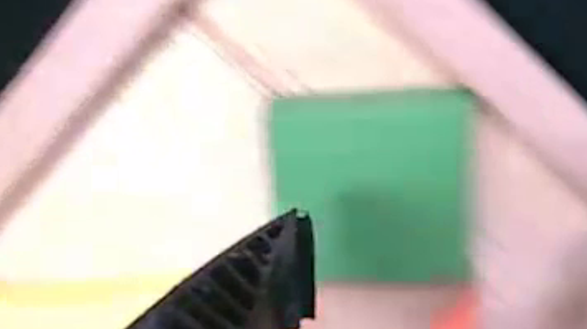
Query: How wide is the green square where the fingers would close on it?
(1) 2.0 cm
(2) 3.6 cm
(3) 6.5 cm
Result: 2
